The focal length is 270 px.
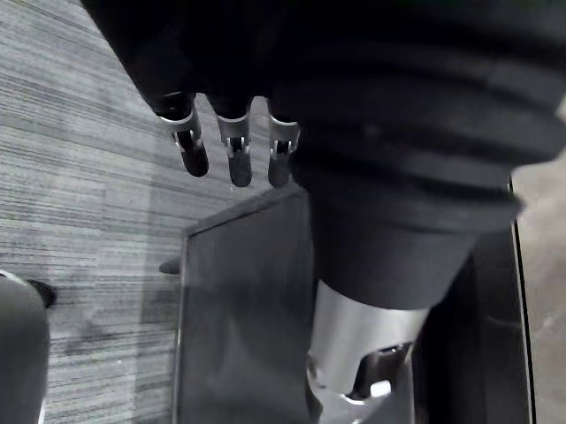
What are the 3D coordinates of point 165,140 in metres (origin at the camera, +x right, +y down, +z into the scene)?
(-0.310, -0.199, 0.666)

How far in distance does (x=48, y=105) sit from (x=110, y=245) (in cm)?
30.3

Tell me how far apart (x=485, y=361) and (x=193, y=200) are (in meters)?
0.678

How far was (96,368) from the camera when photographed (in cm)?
52.8

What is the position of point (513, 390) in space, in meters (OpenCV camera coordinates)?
(0.091, 0.070, 0.105)

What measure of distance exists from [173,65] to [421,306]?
84 millimetres

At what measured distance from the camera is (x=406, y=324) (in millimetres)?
64

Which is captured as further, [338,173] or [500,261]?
[500,261]

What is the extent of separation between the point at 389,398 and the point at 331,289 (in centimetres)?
12.2

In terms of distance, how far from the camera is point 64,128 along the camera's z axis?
1.792 feet

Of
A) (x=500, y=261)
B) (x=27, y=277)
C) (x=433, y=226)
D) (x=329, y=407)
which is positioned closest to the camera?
(x=433, y=226)

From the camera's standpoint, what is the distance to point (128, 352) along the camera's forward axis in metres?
0.565

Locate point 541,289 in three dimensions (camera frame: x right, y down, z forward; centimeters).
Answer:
(9.8, 2.7, 10.1)

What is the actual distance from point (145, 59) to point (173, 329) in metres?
0.676

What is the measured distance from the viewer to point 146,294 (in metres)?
0.600

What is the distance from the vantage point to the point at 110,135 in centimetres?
59.6

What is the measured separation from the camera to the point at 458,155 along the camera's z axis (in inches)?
1.75

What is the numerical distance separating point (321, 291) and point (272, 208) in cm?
19.3

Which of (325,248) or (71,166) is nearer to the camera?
(325,248)

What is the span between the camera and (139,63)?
2.71 inches

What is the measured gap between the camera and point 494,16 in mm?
35

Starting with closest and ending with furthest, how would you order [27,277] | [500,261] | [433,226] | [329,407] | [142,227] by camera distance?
[433,226], [329,407], [500,261], [27,277], [142,227]

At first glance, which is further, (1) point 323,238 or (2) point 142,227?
(2) point 142,227
